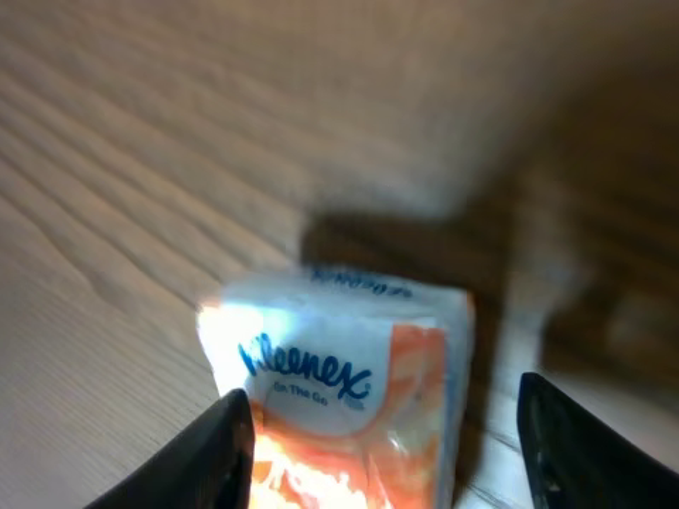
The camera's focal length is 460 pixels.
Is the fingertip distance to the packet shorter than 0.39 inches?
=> No
